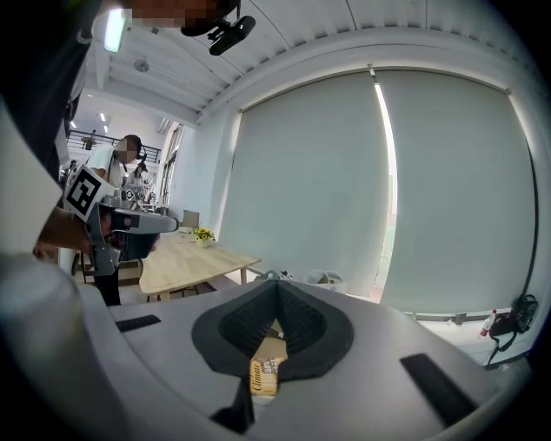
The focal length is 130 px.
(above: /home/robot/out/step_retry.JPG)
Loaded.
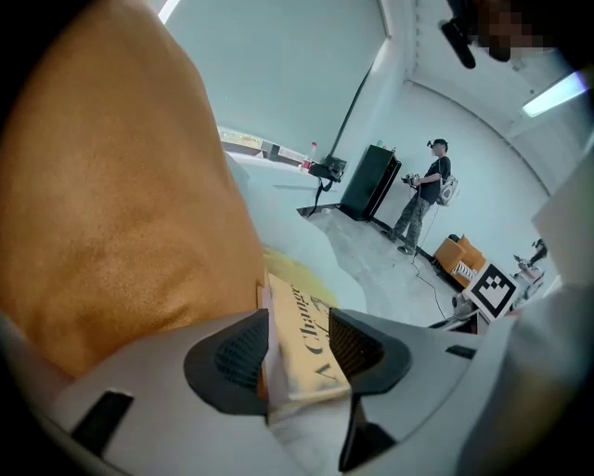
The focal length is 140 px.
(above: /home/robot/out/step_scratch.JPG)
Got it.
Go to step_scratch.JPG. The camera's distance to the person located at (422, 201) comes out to one hundred thirty-six centimetres.
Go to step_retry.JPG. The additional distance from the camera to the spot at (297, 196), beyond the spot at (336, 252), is nineteen centimetres.
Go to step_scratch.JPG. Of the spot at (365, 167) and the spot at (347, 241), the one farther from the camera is the spot at (365, 167).
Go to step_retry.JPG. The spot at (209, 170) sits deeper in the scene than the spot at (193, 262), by ninety-one centimetres.
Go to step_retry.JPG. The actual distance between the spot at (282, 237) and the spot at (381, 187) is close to ninety centimetres.
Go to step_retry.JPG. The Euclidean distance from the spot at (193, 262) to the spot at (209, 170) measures one hundred thirty-nine centimetres.
